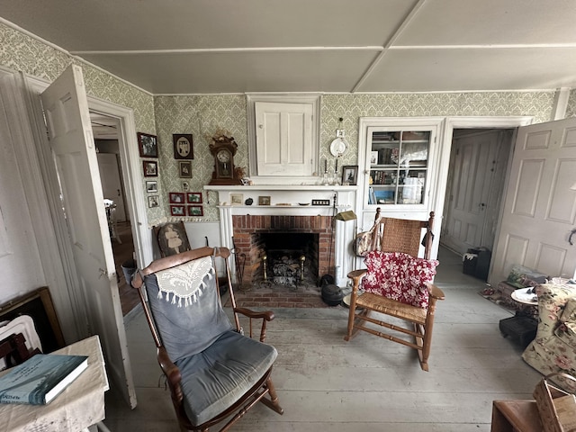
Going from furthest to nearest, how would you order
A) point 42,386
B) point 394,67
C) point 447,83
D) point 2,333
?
point 447,83
point 394,67
point 2,333
point 42,386

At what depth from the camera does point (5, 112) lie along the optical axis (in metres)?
1.42

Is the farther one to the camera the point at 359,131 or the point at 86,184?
the point at 359,131

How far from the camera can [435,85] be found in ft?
8.27

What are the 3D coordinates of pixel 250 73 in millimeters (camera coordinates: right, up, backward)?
(-336, 1285, -2166)

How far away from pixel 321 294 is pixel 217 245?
4.72 feet

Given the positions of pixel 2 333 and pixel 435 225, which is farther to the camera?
pixel 435 225

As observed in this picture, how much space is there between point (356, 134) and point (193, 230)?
2.34 meters

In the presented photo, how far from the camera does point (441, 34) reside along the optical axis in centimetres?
153

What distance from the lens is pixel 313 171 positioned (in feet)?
9.49

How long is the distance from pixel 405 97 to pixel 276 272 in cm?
266

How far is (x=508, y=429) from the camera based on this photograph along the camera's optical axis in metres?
1.16

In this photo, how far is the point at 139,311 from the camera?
2635 mm

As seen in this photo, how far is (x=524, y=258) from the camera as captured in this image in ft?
8.88

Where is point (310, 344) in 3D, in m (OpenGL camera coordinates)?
(0.20, -1.13, -2.12)

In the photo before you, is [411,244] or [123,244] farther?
[123,244]

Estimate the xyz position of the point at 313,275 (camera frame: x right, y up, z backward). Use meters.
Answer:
(0.35, -0.82, -3.29)

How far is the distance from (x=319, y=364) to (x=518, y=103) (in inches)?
137

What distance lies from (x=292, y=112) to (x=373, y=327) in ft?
8.01

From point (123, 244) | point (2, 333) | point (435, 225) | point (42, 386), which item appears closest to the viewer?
point (42, 386)

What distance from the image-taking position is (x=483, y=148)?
372 cm

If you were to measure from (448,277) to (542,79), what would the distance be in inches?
95.3

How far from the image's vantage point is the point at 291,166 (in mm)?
2879
